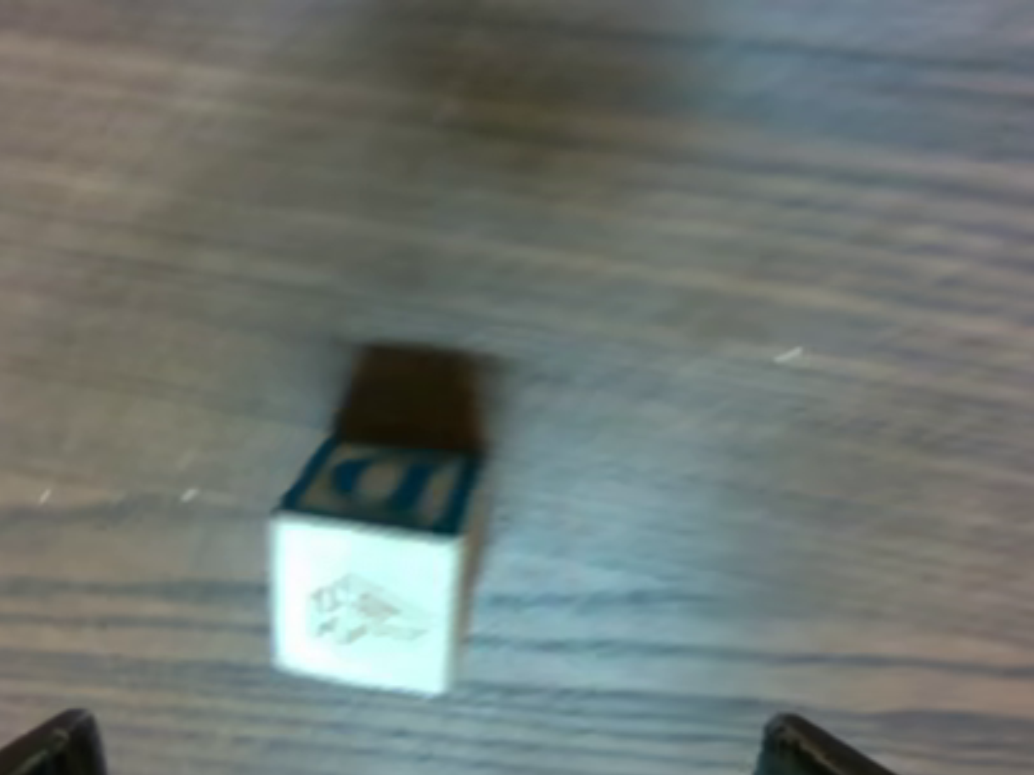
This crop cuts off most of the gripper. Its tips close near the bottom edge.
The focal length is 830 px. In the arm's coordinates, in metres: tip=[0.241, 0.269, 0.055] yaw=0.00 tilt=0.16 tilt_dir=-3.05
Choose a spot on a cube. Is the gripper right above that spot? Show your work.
Cube: at (373, 518)
Spot straight below the gripper: (462, 588)
Gap right in the image ≈ -0.015 m
Gap up in the image ≈ 0.008 m
Image right, in the arm's axes = (cos(yaw), sin(yaw)) = (cos(0.00), sin(0.00)) = (1.000, 0.000)
Image up, in the arm's axes = (-sin(yaw), cos(yaw)) = (0.000, 1.000)
Move = gap right × image right + gap up × image up = -0.015 × (1.000, 0.000) + 0.008 × (0.000, 1.000) = (-0.015, 0.008) m
Target = tip + move = (0.241, 0.269) + (-0.015, 0.008) = (0.226, 0.277) m
Distance to move = √((-0.015)² + 0.008²) = 0.017 m
Lined up (within 0.02 m)? 0.017 < 0.02, so yes
